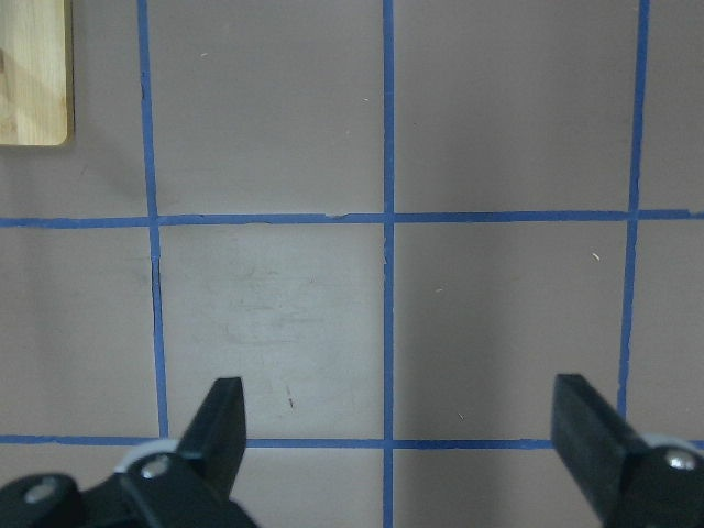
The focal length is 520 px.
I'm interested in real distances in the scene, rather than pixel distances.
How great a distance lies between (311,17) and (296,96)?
0.076 metres

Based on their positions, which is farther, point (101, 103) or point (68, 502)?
point (101, 103)

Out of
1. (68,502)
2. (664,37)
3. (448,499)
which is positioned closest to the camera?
(68,502)

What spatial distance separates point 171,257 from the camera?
1.727ft

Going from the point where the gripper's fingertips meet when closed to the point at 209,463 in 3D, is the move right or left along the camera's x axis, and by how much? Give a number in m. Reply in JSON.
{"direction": "left", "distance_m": 0.045}

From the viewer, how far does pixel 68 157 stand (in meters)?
0.518

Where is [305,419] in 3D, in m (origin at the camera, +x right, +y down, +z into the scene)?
(-0.059, 0.166, 0.542)

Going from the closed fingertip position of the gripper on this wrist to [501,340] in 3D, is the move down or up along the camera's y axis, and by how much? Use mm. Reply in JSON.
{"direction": "down", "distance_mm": 41}

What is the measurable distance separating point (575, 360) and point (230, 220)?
37.9 cm

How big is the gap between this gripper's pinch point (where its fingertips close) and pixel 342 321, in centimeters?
37.1

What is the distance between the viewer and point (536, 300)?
519 millimetres

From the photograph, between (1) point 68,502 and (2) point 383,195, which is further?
(2) point 383,195

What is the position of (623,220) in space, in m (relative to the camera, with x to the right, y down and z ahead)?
(0.258, -0.041, 0.506)

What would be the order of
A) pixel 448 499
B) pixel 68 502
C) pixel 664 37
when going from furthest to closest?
pixel 448 499, pixel 664 37, pixel 68 502

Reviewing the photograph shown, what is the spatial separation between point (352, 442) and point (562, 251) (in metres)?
0.292

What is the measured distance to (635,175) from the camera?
500mm

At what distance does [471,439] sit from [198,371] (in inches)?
11.60

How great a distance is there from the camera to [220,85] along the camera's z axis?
50.4 cm

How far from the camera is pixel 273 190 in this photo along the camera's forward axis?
0.515 m

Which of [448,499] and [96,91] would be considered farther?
[448,499]

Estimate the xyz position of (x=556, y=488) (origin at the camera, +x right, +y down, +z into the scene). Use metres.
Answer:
(0.206, 0.240, 0.542)

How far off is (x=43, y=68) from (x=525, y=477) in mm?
642

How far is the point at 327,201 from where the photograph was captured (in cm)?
51.4

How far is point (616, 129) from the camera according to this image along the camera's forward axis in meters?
0.496

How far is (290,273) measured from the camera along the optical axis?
52.4 centimetres

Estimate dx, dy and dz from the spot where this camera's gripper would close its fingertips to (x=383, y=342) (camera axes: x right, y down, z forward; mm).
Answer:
(12, 44, 370)

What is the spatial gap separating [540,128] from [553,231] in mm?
102
